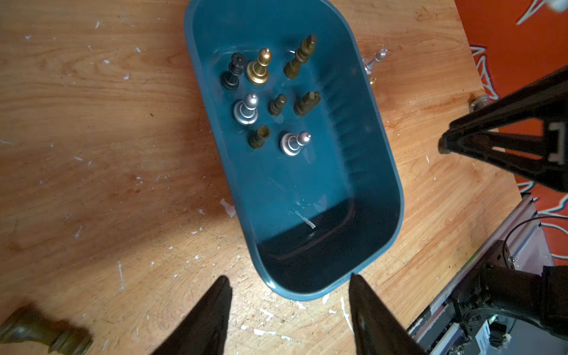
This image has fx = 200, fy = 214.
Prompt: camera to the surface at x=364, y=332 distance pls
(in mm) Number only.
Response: 78

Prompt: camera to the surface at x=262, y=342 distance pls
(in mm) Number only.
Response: 193

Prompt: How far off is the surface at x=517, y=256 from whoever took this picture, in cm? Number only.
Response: 41.7

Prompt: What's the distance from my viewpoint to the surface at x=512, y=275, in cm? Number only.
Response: 32.1

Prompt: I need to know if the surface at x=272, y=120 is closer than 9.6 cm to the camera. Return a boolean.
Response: false

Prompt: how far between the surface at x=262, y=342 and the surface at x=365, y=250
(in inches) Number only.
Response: 5.1

